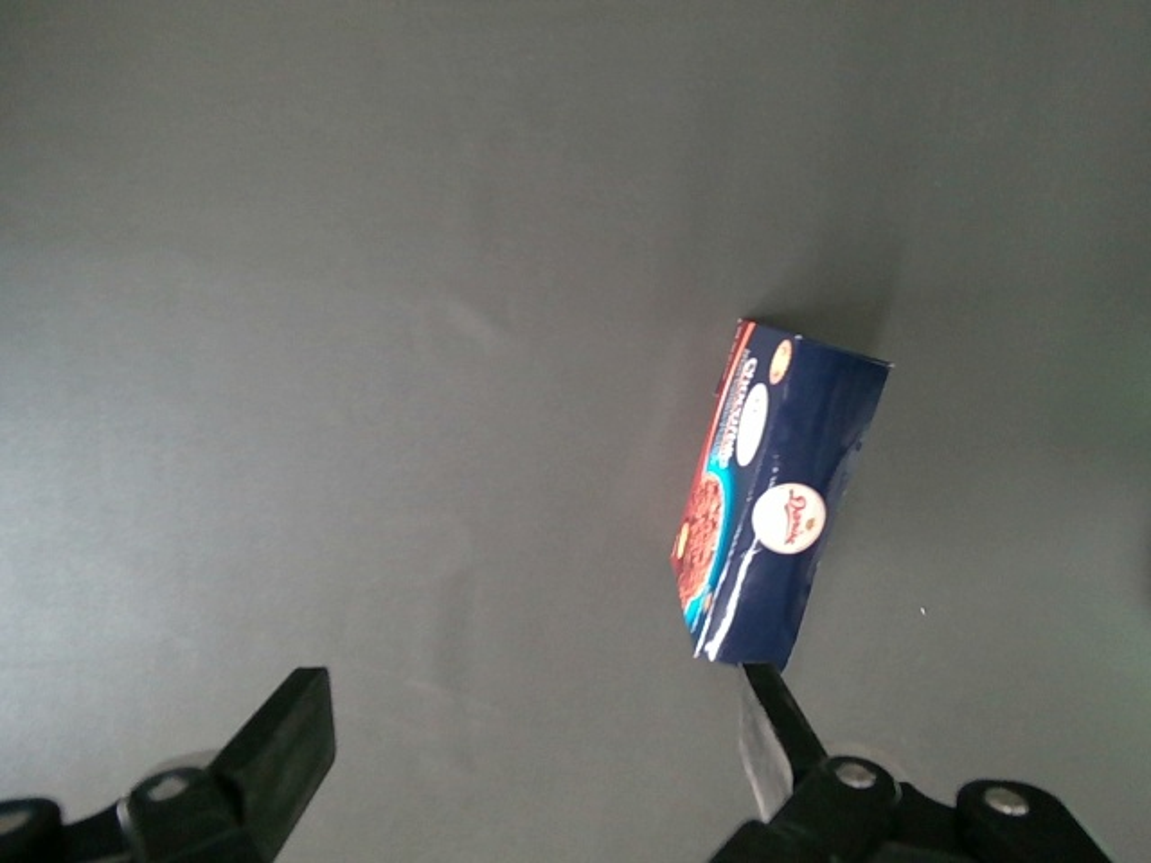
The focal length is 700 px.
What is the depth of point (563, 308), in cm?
40.8
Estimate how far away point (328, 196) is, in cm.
40.0
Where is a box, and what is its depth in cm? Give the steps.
Pixel: (797, 400)
Opposite edges: (710, 659), (815, 342)
Size in the image = √((815 - 710)² + (659 - 342)²) = 334 px
Real size ≈ 15.0 cm
Distance = focal length · real size / size in the image = 700 · 15.0 / 334 = 31.4 cm
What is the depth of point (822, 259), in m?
0.396
